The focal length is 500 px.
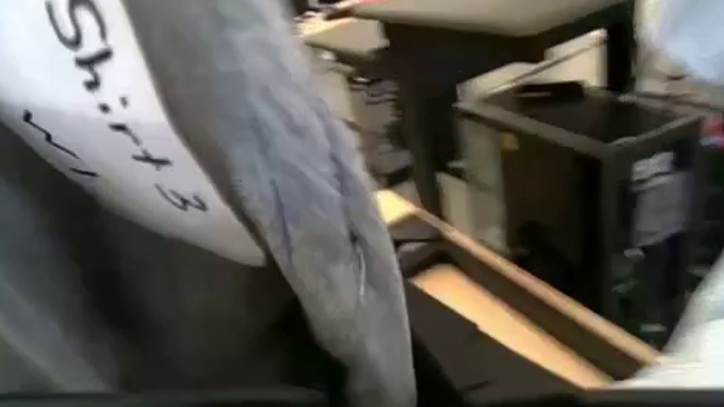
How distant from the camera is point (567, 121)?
40.98 inches

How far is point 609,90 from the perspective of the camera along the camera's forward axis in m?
1.120

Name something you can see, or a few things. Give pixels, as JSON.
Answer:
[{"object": "white tag", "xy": [100, 94]}]

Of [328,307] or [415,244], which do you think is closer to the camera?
[328,307]

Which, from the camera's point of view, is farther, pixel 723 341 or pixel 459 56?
pixel 459 56

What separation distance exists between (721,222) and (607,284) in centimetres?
49.6

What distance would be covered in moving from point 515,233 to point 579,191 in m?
0.285

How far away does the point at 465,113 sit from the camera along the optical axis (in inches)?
48.60

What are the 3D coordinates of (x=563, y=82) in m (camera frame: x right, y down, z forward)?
(0.464, -0.281, 1.207)

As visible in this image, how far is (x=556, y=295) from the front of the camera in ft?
1.469

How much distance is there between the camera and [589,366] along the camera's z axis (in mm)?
390

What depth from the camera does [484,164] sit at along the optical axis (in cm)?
124.6

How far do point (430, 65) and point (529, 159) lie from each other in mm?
407

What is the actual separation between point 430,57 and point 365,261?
2.425 feet

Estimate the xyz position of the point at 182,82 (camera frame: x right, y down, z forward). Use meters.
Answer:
(-0.024, -0.016, 0.065)

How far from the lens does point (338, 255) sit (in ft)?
0.238

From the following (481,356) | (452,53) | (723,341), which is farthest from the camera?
(452,53)

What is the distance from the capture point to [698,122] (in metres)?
0.942
